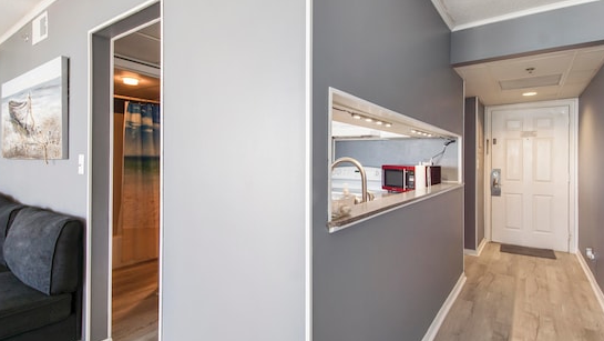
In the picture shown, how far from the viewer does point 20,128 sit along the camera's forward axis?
2.56 metres

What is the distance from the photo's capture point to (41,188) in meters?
2.35

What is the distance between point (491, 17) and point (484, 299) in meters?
2.53

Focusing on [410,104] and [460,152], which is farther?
[460,152]

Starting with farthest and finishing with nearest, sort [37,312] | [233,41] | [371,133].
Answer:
[371,133] > [37,312] > [233,41]

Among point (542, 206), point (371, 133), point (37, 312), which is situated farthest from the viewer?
point (542, 206)

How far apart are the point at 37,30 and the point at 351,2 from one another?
2.52m

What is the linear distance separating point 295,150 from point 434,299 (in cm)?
201

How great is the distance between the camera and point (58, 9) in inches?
86.4

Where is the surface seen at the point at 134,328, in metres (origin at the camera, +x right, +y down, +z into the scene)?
(-1.26, 1.19, 2.37)

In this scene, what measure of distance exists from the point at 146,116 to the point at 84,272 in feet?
7.57

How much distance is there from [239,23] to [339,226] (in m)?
0.83

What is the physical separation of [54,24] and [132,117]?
5.10 feet

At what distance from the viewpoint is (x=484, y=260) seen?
4.11 meters

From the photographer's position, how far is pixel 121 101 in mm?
3774

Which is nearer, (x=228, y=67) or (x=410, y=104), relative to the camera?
(x=228, y=67)

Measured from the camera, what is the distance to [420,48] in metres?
2.07

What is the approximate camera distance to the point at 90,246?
1.95m

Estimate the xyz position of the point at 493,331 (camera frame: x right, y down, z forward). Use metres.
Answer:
(1.48, 1.24, 2.38)

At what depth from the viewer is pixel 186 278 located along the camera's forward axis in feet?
4.52

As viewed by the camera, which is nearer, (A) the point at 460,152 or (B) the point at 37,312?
(B) the point at 37,312

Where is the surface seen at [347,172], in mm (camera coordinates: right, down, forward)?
(522, 25, 3562)

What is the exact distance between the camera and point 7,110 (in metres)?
2.76
